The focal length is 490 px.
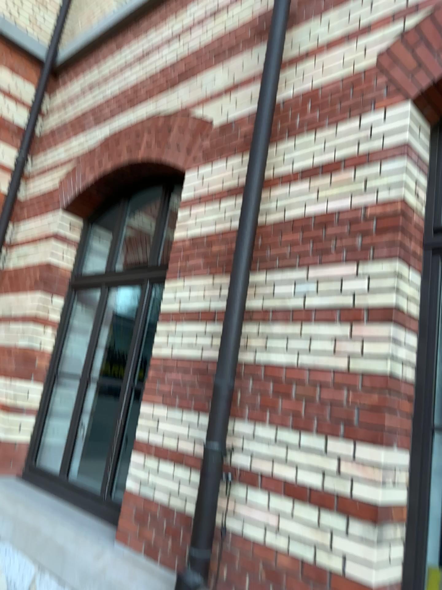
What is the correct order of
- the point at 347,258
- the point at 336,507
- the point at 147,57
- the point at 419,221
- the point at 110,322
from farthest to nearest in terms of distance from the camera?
the point at 147,57, the point at 110,322, the point at 347,258, the point at 419,221, the point at 336,507

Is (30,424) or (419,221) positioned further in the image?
(30,424)

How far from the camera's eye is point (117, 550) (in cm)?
287

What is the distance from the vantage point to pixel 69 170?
480 centimetres

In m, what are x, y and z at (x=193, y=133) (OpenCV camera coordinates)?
(-0.19, -1.12, 3.52)

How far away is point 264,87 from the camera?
114 inches

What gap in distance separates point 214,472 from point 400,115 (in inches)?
76.2

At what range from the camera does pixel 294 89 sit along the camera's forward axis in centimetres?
287

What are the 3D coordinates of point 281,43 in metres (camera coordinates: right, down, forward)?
(0.38, -1.54, 3.07)

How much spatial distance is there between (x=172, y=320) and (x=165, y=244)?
3.06 feet

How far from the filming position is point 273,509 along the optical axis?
7.05ft

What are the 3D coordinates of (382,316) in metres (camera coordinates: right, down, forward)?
(0.70, 0.12, 2.12)

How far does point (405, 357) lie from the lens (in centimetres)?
205

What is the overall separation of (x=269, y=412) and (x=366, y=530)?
0.65 metres

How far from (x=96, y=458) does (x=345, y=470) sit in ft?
9.13

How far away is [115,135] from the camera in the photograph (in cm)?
438

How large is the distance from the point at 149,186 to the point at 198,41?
1.20 m

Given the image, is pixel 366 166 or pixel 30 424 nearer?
pixel 366 166

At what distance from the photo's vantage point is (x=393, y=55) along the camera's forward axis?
8.03ft

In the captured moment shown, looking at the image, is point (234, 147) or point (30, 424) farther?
point (30, 424)

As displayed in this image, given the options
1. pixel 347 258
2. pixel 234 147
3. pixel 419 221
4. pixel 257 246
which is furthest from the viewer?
pixel 234 147

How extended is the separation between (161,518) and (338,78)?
8.41 ft

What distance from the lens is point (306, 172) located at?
2635mm
